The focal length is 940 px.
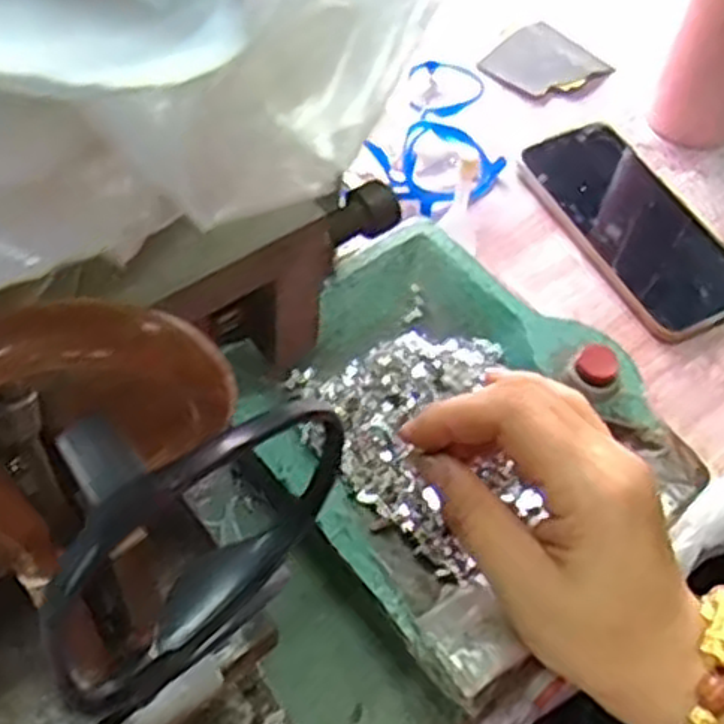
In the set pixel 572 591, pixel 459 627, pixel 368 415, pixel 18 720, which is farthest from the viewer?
pixel 368 415

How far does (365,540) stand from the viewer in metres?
0.379

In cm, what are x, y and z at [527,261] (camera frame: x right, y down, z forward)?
(10.1, -6.2, 56.2)

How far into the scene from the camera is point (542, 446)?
0.324 metres

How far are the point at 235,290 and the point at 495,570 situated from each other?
0.198m

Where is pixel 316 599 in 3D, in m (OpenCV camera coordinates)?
(-0.018, 0.094, 0.392)

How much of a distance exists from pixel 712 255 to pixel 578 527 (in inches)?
11.90

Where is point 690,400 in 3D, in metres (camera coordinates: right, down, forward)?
(0.178, 0.020, 0.506)

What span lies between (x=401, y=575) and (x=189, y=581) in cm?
21.8

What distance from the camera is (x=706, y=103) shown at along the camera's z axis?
0.599m

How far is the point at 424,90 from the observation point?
2.070ft

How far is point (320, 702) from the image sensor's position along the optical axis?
0.376 metres

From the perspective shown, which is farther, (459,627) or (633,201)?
(633,201)

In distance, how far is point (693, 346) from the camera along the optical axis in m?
0.524

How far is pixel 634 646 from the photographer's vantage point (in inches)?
12.91

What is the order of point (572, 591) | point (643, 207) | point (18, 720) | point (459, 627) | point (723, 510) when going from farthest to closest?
point (643, 207)
point (723, 510)
point (459, 627)
point (572, 591)
point (18, 720)

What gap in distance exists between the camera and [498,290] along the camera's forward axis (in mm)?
452

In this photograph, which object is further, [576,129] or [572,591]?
[576,129]

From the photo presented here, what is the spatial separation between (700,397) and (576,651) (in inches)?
8.85

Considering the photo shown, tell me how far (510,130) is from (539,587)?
1.180ft

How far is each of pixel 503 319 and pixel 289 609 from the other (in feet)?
0.535

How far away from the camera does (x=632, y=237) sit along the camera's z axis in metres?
0.562

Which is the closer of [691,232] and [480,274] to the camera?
[480,274]
